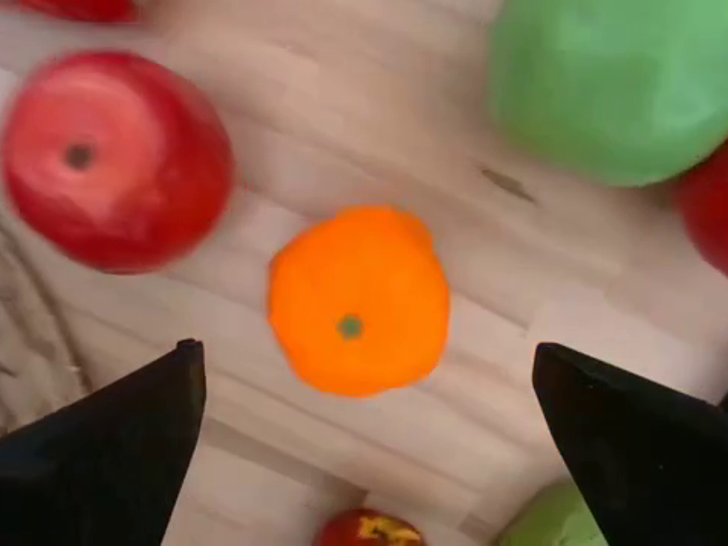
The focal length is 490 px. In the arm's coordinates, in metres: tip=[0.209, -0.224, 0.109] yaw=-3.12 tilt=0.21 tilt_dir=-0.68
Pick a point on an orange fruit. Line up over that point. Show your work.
Orange fruit: at (358, 301)
Where the gripper would land: (390, 294)
Error right in the picture ≈ -0.011 m
Error up in the picture ≈ -0.003 m
Picture right, in the arm's axes = (cos(yaw), sin(yaw)) = (cos(-3.12), sin(-3.12)) = (-1.000, -0.022)
Picture up, in the arm's axes = (-sin(yaw), cos(yaw)) = (0.022, -1.000)
Move = error right × picture right + error up × picture up = -0.011 × (-1.000, -0.022) + (-0.003) × (0.022, -1.000) = (0.011, 0.003) m
Target = tip + move = (0.209, -0.224) + (0.011, 0.003) = (0.220, -0.221) m
Length of the move = √(0.011² + 0.003²) = 0.011 m
Lined up to begin with (within 0.02 m)? 0.011 < 0.02, so yes
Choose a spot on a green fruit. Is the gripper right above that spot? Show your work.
Green fruit: at (646, 76)
Where the gripper would land: (390, 294)
Error right in the picture ≈ 0.064 m
Error up in the picture ≈ 0.065 m
Picture right, in the arm's axes = (cos(yaw), sin(yaw)) = (cos(-3.12), sin(-3.12)) = (-1.000, -0.022)
Picture up, in the arm's axes = (-sin(yaw), cos(yaw)) = (0.022, -1.000)
Move = error right × picture right + error up × picture up = 0.064 × (-1.000, -0.022) + 0.065 × (0.022, -1.000) = (-0.063, -0.066) m
Target = tip + move = (0.209, -0.224) + (-0.063, -0.066) = (0.146, -0.290) m
Length of the move = √((-0.063)² + (-0.066)²) = 0.091 m
Lined up (within 0.02 m)? 0.091 ≥ 0.02, so no
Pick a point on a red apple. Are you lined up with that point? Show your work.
Red apple: at (117, 160)
Where the gripper would land: (390, 294)
Error right in the picture ≈ -0.084 m
Error up in the picture ≈ 0.044 m
Picture right, in the arm's axes = (cos(yaw), sin(yaw)) = (cos(-3.12), sin(-3.12)) = (-1.000, -0.022)
Picture up, in the arm's axes = (-sin(yaw), cos(yaw)) = (0.022, -1.000)
Move = error right × picture right + error up × picture up = -0.084 × (-1.000, -0.022) + 0.044 × (0.022, -1.000) = (0.085, -0.042) m
Target = tip + move = (0.209, -0.224) + (0.085, -0.042) = (0.294, -0.266) m
Length of the move = √(0.085² + (-0.042)²) = 0.095 m
Lined up (within 0.02 m)? 0.095 ≥ 0.02, so no
